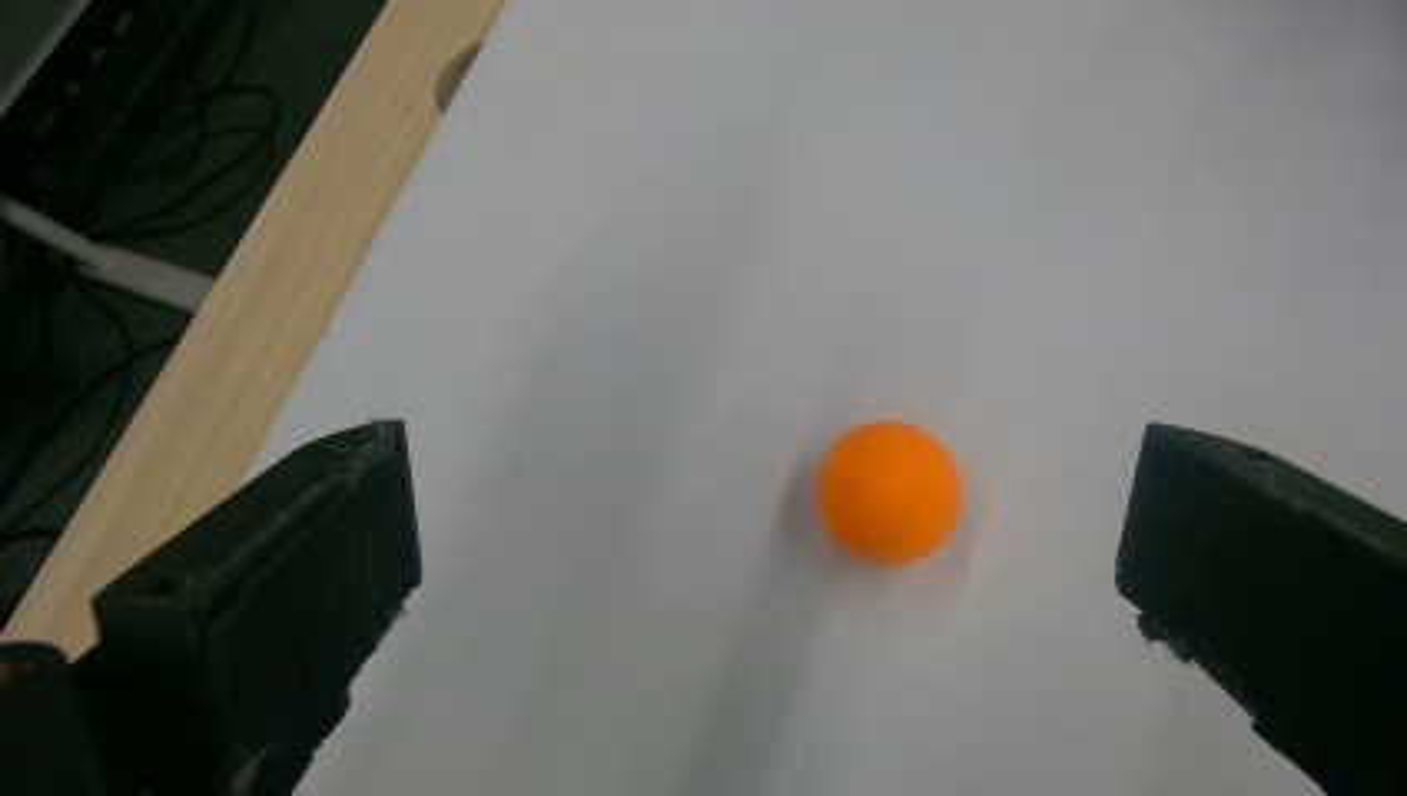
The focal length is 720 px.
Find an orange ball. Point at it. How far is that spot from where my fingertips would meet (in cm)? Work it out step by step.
Where the fingertips would meet: pixel (764, 446), depth ≈ 11.4 cm
Orange ball: pixel (887, 479), depth ≈ 19.3 cm
Ahead = object depth - fingertip depth = 19.3 - 11.4 = 7.9 cm
Right of the fingertips ≈ 4.0 cm
Down from the fingertips ≈ 1.4 cm
Distance = sqrt(ahead^2 + right^2 + down^2) = sqrt(7.9^2 + 4.0^2 + 1.4^2) = 9.0 cm
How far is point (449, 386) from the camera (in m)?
0.282
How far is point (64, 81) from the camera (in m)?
1.580
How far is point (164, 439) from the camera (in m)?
0.334
